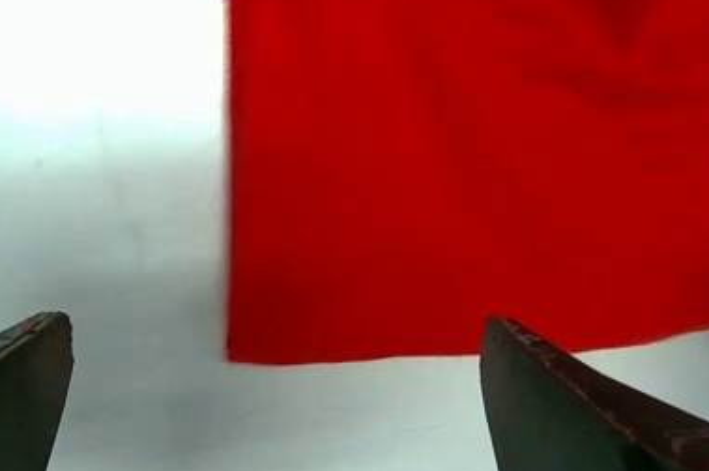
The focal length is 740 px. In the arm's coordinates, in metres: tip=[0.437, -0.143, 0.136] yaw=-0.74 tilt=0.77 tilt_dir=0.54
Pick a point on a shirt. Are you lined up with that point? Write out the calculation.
Shirt: pixel (519, 75)
Going straight down, the gripper lands at: (198, 246)
Gap right in the image ≈ 0.119 m
Gap up in the image ≈ 0.061 m
Image right, in the arm's axes = (cos(yaw), sin(yaw)) = (cos(-0.74), sin(-0.74)) = (0.738, -0.674)
Image up, in the arm's axes = (-sin(yaw), cos(yaw)) = (0.674, 0.738)
Move = gap right × image right + gap up × image up = 0.119 × (0.738, -0.674) + 0.061 × (0.674, 0.738) = (0.129, -0.035) m
Goal = tip + move = (0.437, -0.143) + (0.129, -0.035) = (0.566, -0.178) m
Distance to move = √(0.129² + (-0.035)²) = 0.134 m
Lined up (within 0.02 m)? 0.134 ≥ 0.02, so no
